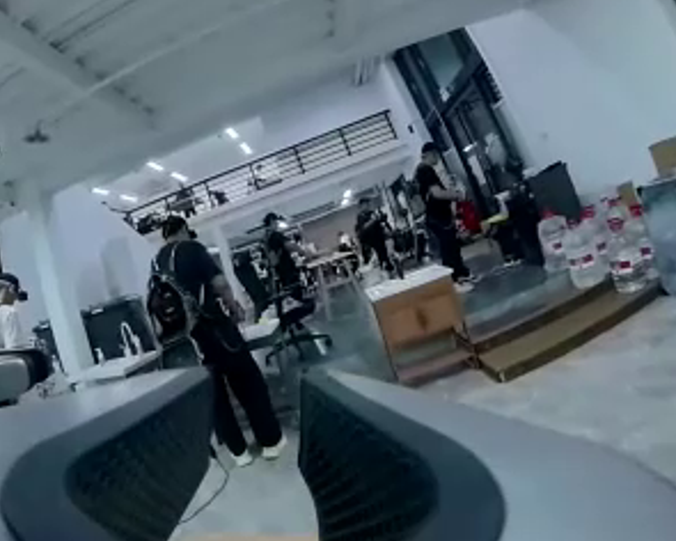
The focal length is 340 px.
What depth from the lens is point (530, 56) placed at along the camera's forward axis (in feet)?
10.690

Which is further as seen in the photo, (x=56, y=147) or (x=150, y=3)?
(x=56, y=147)

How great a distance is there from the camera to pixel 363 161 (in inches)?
187.09

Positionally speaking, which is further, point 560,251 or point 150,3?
point 560,251

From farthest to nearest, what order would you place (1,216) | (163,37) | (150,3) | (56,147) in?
1. (1,216)
2. (56,147)
3. (163,37)
4. (150,3)

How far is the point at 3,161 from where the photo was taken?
2.174 m

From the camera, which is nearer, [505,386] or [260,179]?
[505,386]

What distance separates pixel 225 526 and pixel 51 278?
9.318 ft

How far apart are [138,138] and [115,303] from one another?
1.730m

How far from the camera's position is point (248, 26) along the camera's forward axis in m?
2.095

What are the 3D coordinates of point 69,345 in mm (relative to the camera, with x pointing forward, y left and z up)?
(2816, 2600, -855)

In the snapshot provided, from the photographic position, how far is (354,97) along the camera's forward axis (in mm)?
4736

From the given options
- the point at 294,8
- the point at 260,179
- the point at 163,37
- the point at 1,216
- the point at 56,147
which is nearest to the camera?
the point at 163,37

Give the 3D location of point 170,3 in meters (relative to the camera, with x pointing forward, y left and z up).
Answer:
(1.540, 0.949, 1.613)

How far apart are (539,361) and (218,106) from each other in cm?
316.6

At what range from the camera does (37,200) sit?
8.804ft

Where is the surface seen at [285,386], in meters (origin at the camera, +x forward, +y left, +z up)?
(2.944, 0.423, -0.999)

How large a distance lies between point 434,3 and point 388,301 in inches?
105.55

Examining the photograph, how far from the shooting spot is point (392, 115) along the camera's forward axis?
4.776 meters

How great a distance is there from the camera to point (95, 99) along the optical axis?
6.211ft

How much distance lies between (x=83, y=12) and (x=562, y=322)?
149.82 inches

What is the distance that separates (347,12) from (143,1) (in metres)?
1.458

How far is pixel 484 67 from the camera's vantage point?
184.33 inches
